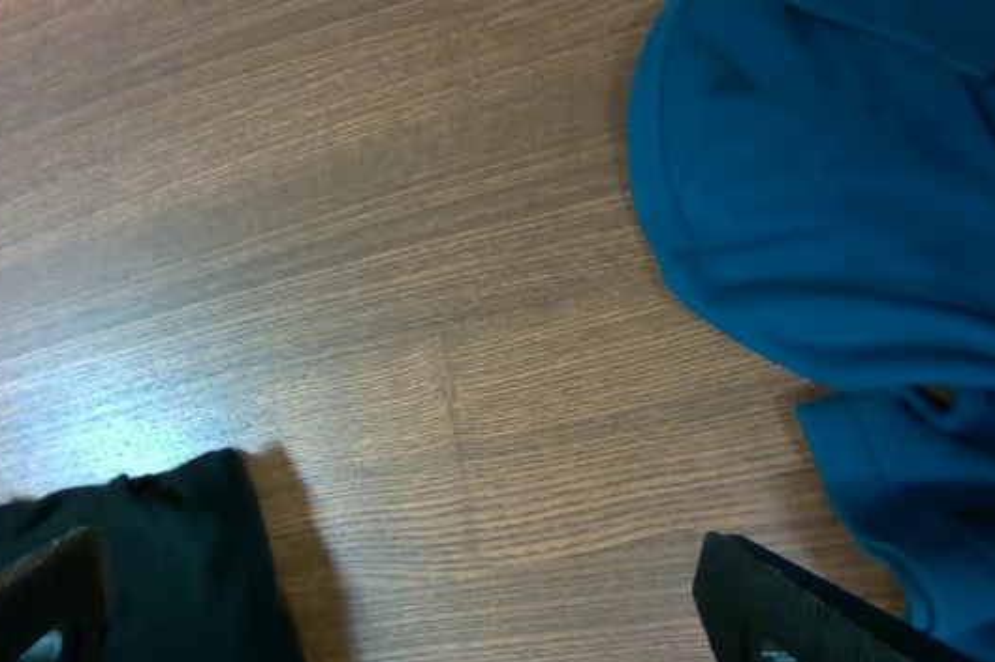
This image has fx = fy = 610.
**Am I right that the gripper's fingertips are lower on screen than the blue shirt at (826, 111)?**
yes

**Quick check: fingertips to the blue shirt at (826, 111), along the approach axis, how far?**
about 173 millimeters

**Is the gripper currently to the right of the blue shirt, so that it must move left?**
no

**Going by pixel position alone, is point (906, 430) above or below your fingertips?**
above

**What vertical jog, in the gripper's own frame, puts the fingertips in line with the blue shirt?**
up 54 millimeters

